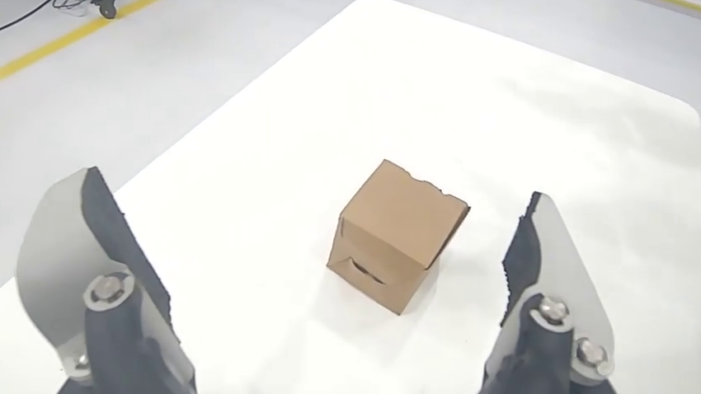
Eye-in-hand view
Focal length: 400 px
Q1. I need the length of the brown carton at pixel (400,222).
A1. It comes to about 0.110 m.

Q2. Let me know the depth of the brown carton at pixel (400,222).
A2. That's 0.304 m.

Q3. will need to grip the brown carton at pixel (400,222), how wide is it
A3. That'd be about 0.078 m.

